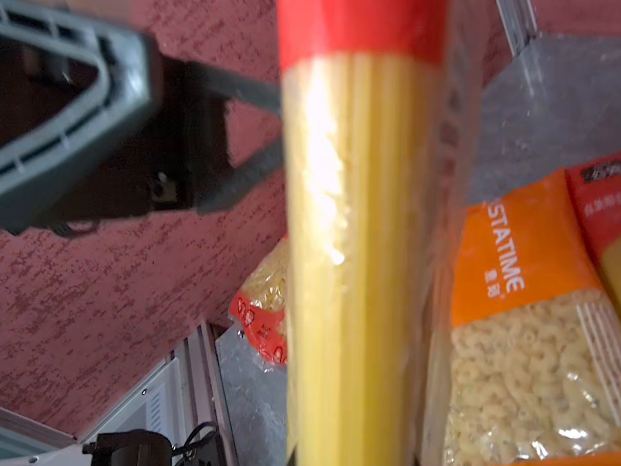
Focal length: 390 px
What's the distance between the surface at 159,338 and the surface at 500,273? (Unit: inches)
Around 21.7 inches.
Say whether the surface at 595,36 is located less than 10 inches from the camera that shot this. Answer yes or no.
No.
Any idea how far the surface at 506,283 is from the surface at 595,36? (Unit: inches)
Around 17.1 inches.
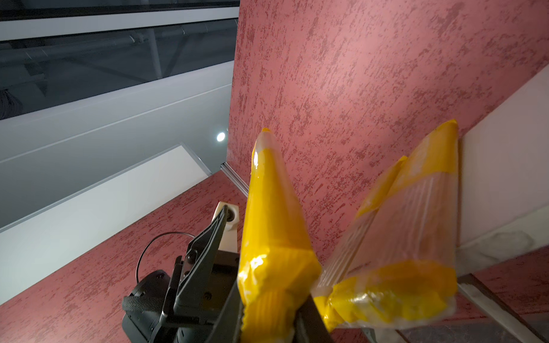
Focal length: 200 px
What's the distance between the surface at 267,51 and the surface at 305,320? (Unit: inches)
Around 24.2 inches.
Say whether the surface at 418,288 is located less than 6 inches from the camera that shot this. Answer yes or no.
Yes.
Any idea how far the surface at 92,226 is from the surface at 418,288? (Unit: inches)
Around 42.2 inches.
